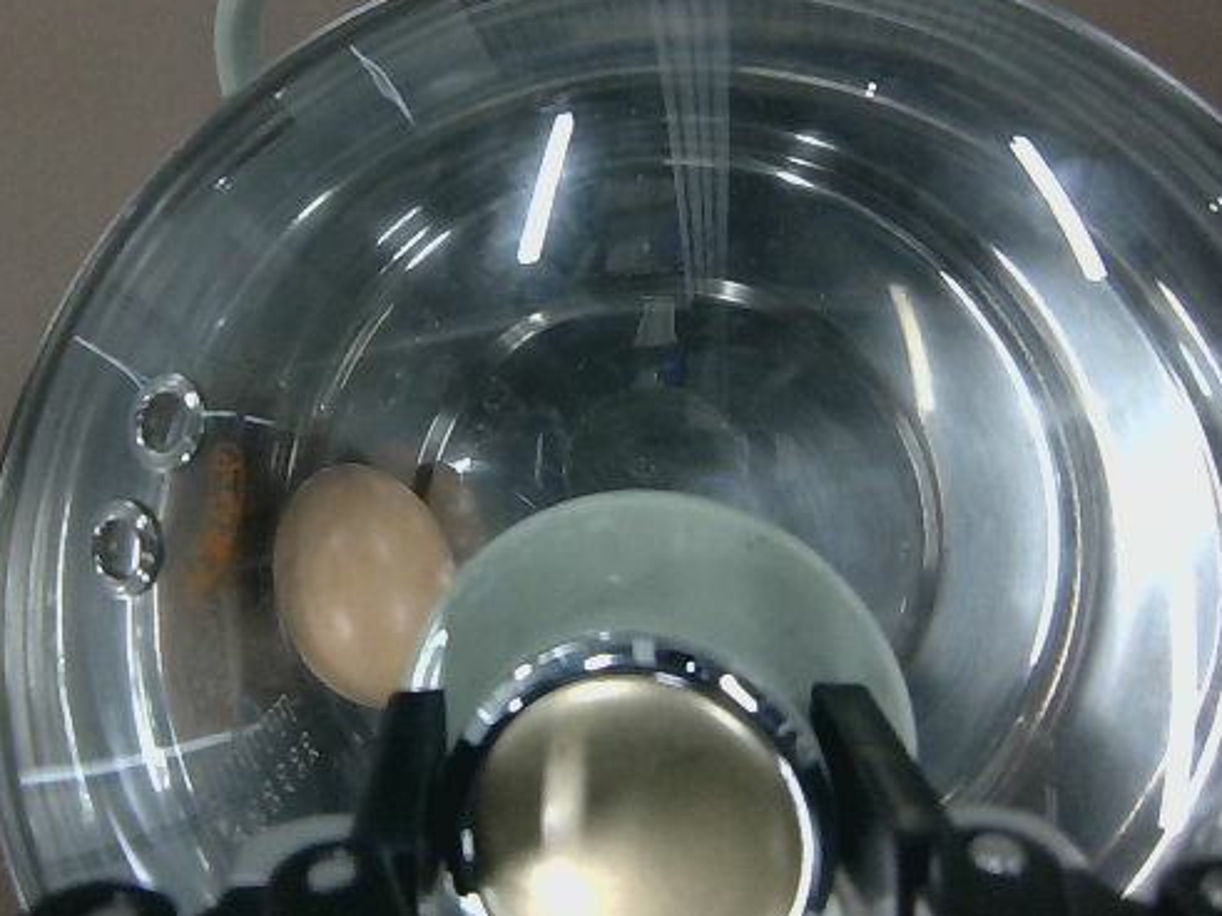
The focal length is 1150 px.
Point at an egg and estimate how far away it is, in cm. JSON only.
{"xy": [362, 563], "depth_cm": 26.0}
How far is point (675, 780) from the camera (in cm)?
12.7
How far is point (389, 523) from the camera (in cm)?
26.5
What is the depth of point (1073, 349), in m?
0.234
